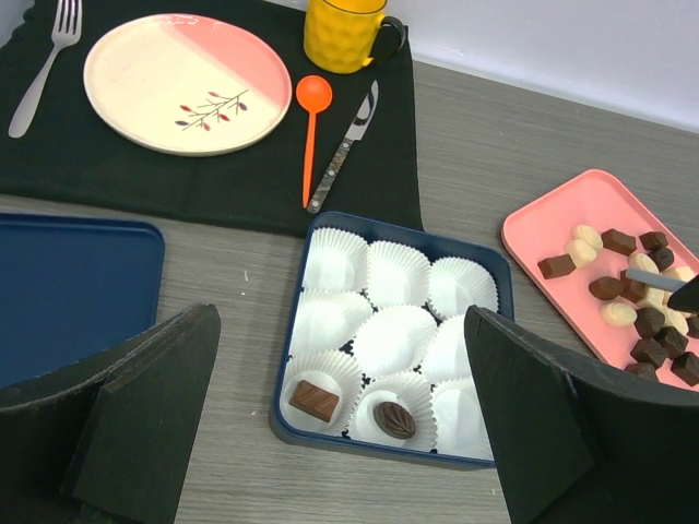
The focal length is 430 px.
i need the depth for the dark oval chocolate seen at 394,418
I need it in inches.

It's roughly 13.3 in from the lens.

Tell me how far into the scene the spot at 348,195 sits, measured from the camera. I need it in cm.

Roughly 43.7 cm from the viewpoint.

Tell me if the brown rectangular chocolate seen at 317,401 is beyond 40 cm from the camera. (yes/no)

No.

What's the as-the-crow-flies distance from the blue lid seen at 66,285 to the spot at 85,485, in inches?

They're about 12.7 in apart.

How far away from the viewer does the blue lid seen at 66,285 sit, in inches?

Roughly 13.4 in from the viewpoint.

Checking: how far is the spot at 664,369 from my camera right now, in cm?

I'd say 43.4 cm.

